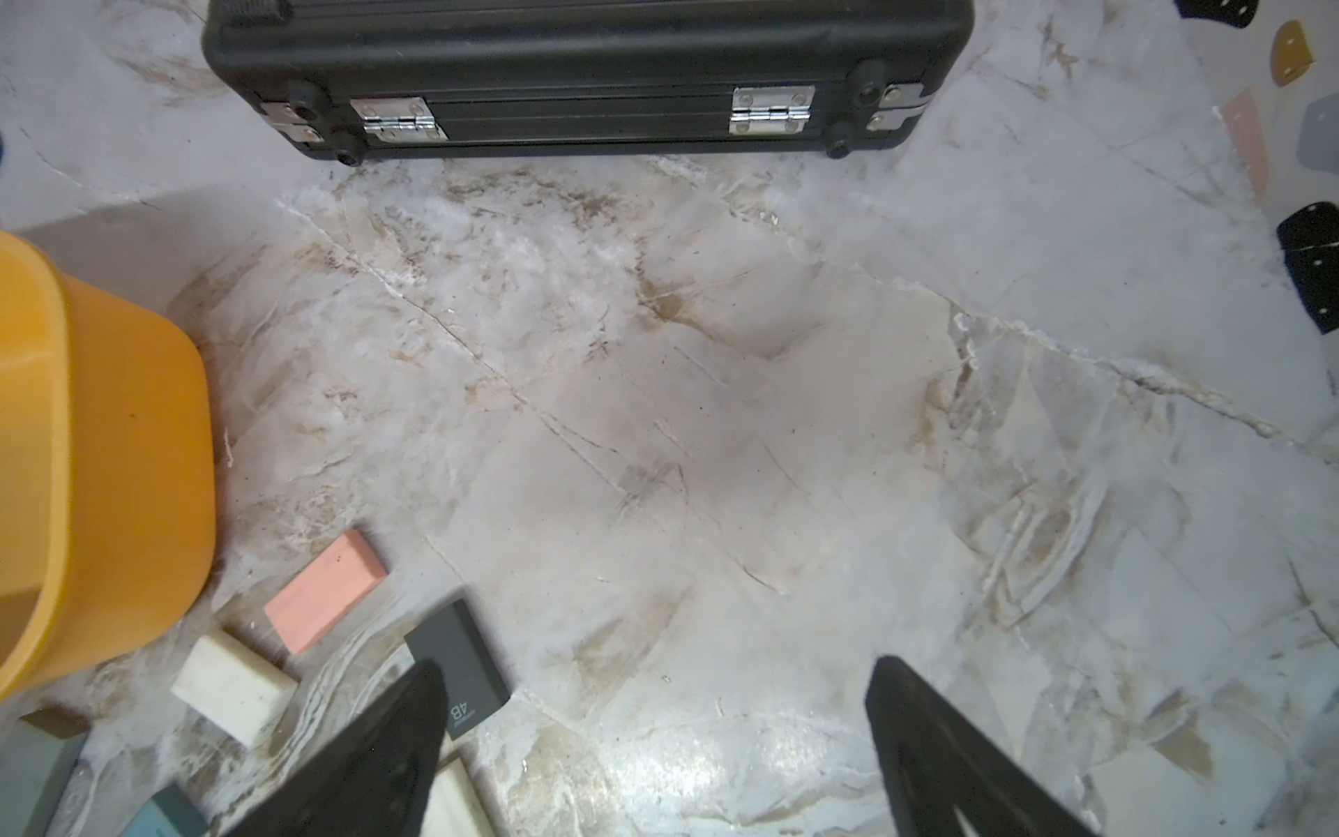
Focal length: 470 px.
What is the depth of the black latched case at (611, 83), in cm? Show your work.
Actual size: about 28.6 cm
Opposite edges: (224, 83), (943, 83)
Size in the image = 943 - 224 = 719 px
Depth = focal length * actual size / size in the image = 470 * 28.6 / 719 = 18.7 cm
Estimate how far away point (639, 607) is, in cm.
20.1
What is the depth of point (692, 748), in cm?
19.2
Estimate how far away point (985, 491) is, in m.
0.200
